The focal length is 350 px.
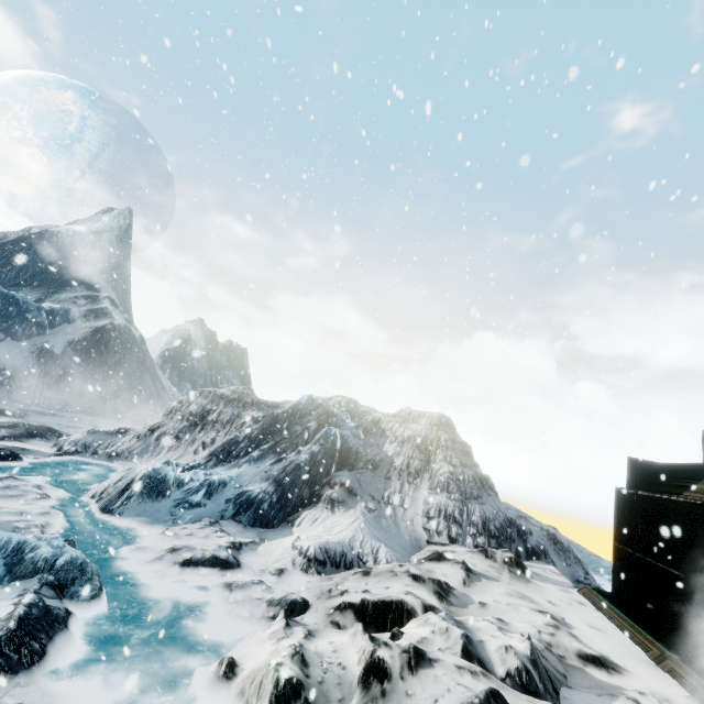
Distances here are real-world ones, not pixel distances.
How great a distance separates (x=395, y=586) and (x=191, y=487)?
7.82 m

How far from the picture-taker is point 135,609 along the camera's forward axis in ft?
21.1

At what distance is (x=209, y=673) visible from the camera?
4961mm

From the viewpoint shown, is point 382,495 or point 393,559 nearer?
point 393,559

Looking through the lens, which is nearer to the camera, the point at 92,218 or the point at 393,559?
the point at 393,559

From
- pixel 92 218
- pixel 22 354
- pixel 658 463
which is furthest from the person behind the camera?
pixel 92 218

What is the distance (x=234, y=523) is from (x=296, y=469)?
2914 millimetres

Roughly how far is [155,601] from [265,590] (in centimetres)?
207

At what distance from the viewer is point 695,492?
7527 millimetres

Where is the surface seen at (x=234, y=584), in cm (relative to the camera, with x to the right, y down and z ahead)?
(-246, 489, 740)

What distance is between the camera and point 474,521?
12461 millimetres

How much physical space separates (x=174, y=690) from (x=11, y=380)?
36.3m

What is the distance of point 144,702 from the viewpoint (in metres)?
4.55

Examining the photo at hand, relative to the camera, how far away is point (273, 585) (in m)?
8.03

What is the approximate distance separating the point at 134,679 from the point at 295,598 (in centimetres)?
282

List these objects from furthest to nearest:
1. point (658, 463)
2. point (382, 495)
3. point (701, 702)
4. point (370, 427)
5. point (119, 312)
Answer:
point (119, 312) > point (370, 427) > point (382, 495) > point (658, 463) > point (701, 702)

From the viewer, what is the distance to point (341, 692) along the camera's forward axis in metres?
4.63

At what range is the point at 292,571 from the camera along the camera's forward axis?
902 cm

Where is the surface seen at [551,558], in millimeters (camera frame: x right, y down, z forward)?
(7449, 7695, 13133)

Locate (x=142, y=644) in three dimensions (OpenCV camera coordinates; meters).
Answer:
(-3.35, 4.67, 5.63)

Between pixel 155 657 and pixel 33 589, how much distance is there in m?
2.18

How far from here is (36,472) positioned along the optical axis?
13.5 meters
